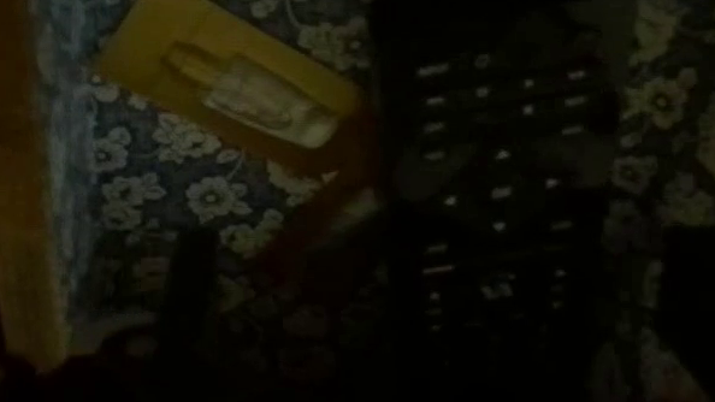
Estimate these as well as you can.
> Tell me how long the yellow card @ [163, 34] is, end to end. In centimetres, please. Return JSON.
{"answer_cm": 7.1}
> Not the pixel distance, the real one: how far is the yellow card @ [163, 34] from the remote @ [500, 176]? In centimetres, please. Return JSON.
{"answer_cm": 8.4}
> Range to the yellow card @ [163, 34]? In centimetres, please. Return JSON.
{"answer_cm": 20.0}
